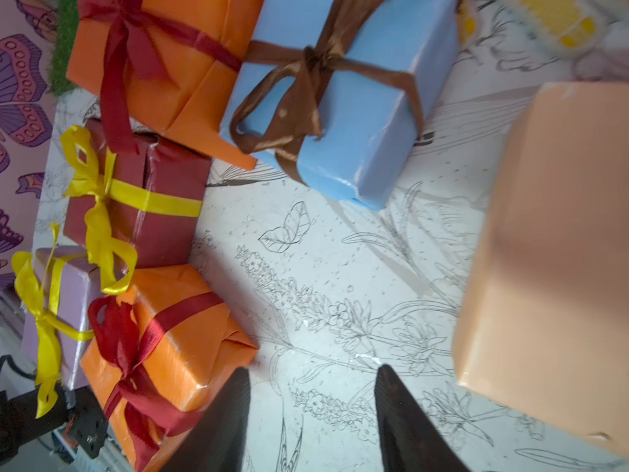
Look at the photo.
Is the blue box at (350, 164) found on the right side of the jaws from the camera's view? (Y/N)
Y

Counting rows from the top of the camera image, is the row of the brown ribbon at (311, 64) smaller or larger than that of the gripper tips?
smaller

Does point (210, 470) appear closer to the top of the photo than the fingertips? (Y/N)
N

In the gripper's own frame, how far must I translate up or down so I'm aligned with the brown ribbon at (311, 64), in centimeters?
up 10cm

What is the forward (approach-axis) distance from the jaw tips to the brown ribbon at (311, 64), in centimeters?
14cm

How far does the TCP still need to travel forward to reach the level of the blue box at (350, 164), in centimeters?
11cm

